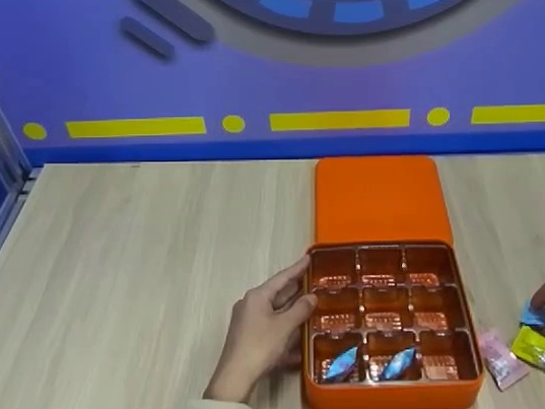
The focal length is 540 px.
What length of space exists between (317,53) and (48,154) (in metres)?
0.48

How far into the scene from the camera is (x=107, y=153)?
887 mm

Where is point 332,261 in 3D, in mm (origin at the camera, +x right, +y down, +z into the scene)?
(79, 73, 705)

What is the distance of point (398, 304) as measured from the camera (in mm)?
650

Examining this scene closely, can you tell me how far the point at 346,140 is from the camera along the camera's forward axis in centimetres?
85.0

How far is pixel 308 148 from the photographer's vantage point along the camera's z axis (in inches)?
34.05

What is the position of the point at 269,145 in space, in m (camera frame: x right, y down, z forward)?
(-0.003, -0.096, 0.863)

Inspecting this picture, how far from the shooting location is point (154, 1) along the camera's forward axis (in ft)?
2.30

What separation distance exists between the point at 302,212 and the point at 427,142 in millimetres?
238

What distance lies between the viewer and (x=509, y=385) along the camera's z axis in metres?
0.59

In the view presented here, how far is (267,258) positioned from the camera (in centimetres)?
73.6

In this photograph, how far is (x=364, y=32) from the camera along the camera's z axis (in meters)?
0.72

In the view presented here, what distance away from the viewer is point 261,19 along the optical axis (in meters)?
0.71

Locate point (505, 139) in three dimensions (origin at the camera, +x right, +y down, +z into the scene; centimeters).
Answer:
(37.3, -10.4, 83.1)
